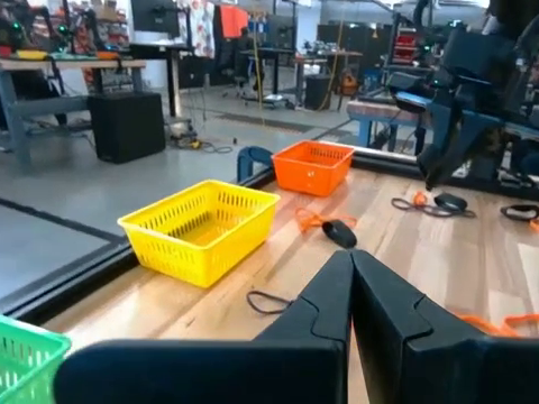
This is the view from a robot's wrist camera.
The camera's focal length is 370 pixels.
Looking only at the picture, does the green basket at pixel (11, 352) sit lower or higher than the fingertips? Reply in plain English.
In the picture, the green basket at pixel (11, 352) appears lower than the fingertips.
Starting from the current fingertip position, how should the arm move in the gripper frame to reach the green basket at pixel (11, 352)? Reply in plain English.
I'd say 8.2 inches to the left, 4.5 inches down and 3.5 inches forward.
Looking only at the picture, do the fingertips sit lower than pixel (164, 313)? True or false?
False.
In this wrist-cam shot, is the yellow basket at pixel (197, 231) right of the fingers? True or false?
False.
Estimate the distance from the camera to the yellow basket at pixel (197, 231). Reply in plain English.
18.3 inches, roughly.
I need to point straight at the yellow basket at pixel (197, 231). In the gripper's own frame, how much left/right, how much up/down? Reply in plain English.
The in-plane displacement from the gripper axis to the yellow basket at pixel (197, 231) amounts to 6.6 inches to the left and 5.3 inches down.
